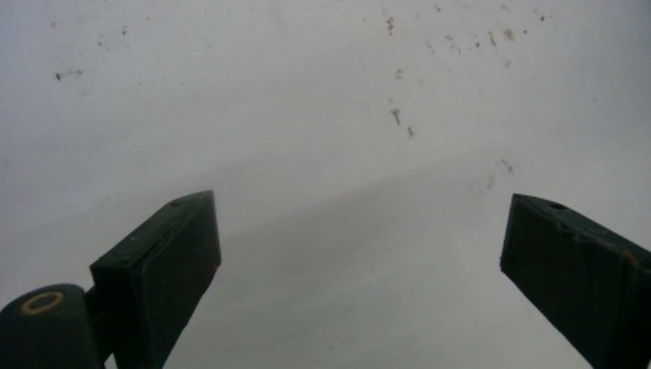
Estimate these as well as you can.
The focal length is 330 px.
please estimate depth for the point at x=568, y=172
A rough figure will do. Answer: 7 inches
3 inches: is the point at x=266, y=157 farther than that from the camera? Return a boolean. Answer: True
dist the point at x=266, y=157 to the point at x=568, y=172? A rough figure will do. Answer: 6 inches
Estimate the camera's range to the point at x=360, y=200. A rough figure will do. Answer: 6 inches
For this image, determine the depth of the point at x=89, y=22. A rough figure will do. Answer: 6 inches
